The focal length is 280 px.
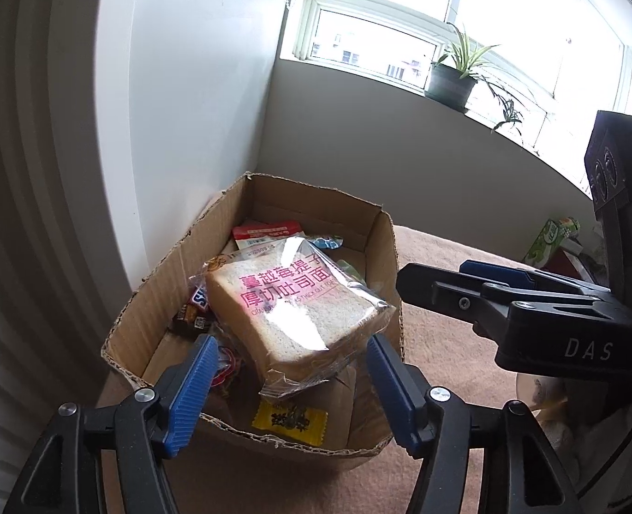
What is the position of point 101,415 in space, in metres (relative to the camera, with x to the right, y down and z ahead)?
(-0.063, 0.047, 0.056)

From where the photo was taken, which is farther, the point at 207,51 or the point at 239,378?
the point at 207,51

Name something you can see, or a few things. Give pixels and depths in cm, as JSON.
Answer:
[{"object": "cardboard box", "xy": [383, 253], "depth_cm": 28.0}, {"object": "bagged toast bread", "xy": [293, 309], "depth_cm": 16.9}]

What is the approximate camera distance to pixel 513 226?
35.57 inches

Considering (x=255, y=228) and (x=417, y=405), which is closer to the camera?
(x=417, y=405)

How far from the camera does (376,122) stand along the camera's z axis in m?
0.72

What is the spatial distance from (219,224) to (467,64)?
83.7 cm

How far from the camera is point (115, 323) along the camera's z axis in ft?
0.43

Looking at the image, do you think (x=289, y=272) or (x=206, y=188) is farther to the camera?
(x=206, y=188)

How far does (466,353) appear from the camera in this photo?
0.863 feet

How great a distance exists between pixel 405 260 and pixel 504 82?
1.67m

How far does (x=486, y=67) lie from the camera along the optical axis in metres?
1.12

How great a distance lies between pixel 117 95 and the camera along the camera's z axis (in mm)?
114

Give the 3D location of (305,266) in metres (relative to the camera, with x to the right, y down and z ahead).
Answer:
(-0.007, 0.007, 0.204)

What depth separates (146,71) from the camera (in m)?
0.14

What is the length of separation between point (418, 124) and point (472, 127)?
7.20 inches

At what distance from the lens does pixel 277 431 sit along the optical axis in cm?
15.5

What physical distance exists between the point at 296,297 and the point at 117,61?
183 mm
